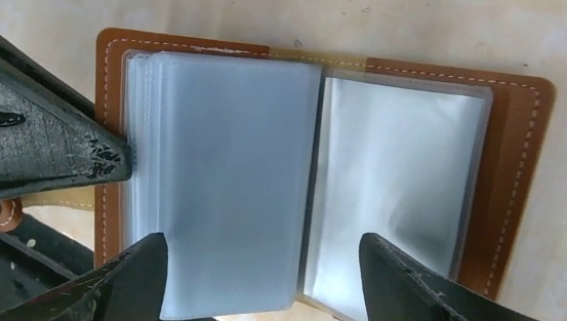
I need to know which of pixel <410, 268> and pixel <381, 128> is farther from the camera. pixel <381, 128>
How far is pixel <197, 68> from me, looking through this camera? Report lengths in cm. 14 cm
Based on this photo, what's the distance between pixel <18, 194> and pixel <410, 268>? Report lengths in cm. 12 cm
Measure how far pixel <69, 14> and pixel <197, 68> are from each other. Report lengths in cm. 13 cm
